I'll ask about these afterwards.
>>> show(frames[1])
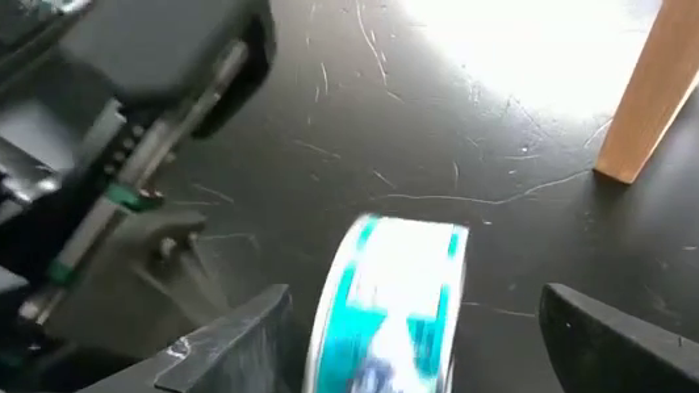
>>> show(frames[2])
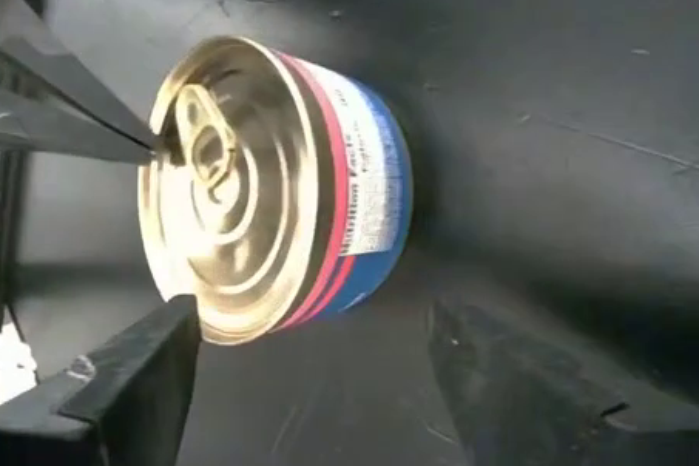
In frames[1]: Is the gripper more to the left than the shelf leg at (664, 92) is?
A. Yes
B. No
A.
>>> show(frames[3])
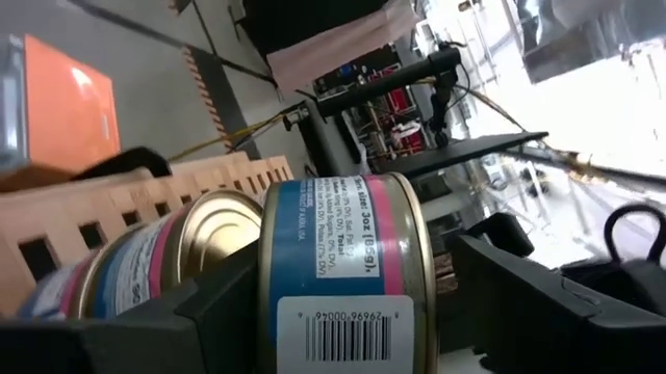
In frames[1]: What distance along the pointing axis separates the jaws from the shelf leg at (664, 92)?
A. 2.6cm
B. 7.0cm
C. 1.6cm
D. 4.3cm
B.
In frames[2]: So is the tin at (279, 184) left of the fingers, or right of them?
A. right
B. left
B.
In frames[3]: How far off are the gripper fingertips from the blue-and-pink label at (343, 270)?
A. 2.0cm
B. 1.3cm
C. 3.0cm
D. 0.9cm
C.
